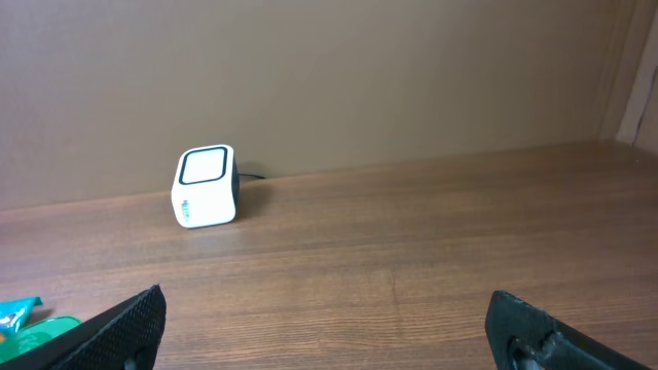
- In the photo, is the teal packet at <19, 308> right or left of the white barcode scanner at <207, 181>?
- left
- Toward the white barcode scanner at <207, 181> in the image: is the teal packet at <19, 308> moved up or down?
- up
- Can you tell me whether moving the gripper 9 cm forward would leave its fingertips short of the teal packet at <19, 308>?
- yes
